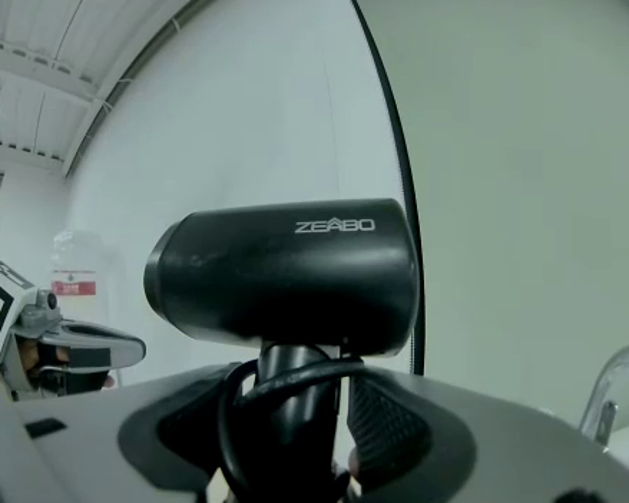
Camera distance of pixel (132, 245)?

66.9 cm

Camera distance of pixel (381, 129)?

33.1 cm

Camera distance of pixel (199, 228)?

9.9 cm

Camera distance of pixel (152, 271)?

9.2 cm

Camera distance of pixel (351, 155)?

34.7 cm

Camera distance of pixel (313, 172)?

37.4 cm

